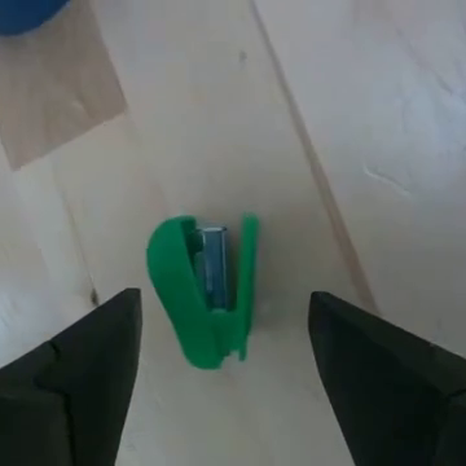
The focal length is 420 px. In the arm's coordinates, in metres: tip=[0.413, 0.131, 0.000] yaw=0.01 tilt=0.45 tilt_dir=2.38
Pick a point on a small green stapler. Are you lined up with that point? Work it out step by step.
Small green stapler: at (206, 290)
Going straight down, the gripper lands at: (227, 307)
Error right in the picture ≈ -0.004 m
Error up in the picture ≈ 0.005 m
Picture right, in the arm's axes = (cos(yaw), sin(yaw)) = (cos(0.01), sin(0.01)) = (1.000, 0.010)
Picture up, in the arm's axes = (-sin(yaw), cos(yaw)) = (-0.010, 1.000)
Move = error right * picture right + error up * picture up = -0.004 * (1.000, 0.010) + 0.005 * (-0.010, 1.000) = (-0.004, 0.005) m
Goal = tip + move = (0.413, 0.131) + (-0.004, 0.005) = (0.409, 0.136) m
Length of the move = sqrt((-0.004)^2 + 0.005^2) = 0.006 m
Lined up (within 0.02 m)? 0.006 < 0.02, so yes
